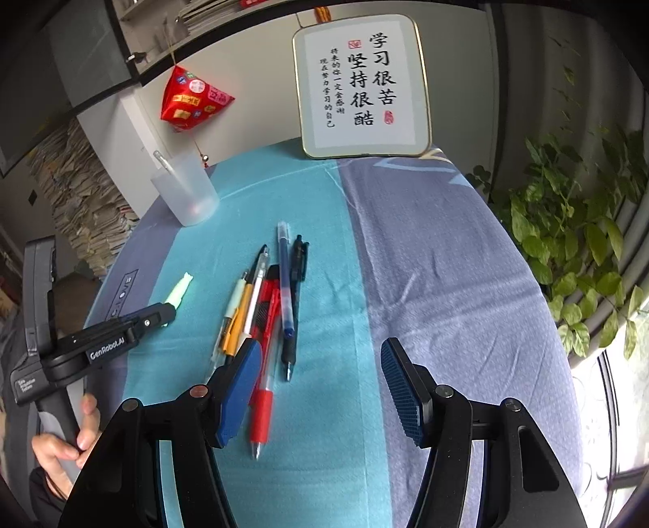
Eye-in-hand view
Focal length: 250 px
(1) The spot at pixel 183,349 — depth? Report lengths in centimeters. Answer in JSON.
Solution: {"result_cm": 19.8}
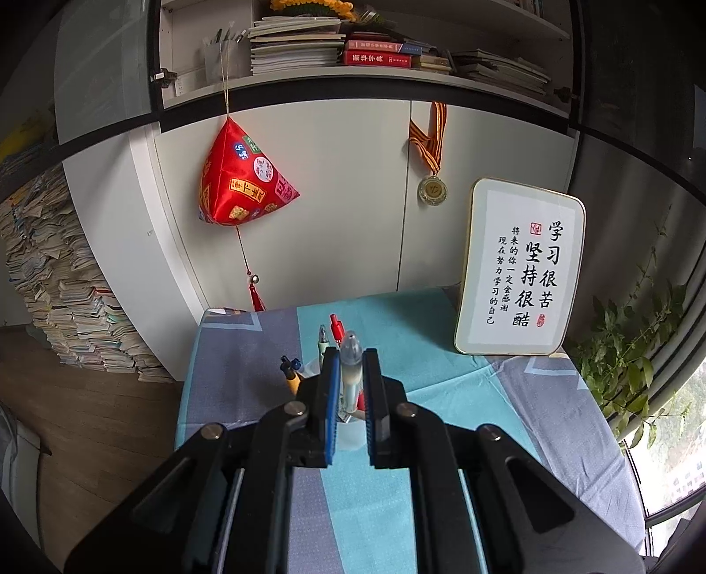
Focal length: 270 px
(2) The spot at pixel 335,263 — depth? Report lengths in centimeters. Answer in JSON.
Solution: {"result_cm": 65.0}
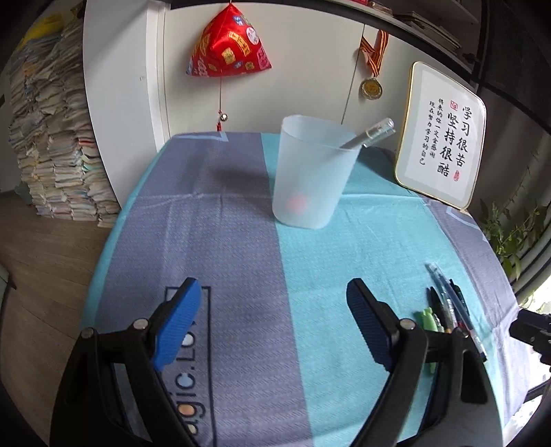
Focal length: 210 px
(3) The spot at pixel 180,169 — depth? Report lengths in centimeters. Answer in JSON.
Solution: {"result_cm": 26.5}
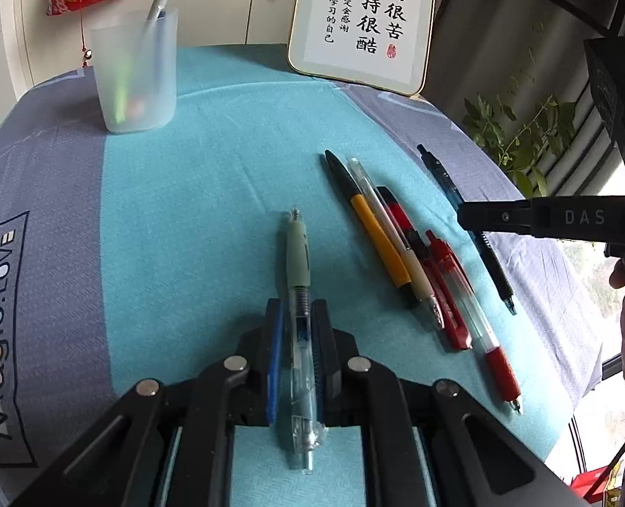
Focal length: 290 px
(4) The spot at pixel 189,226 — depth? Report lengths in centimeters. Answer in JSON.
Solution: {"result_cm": 15.2}
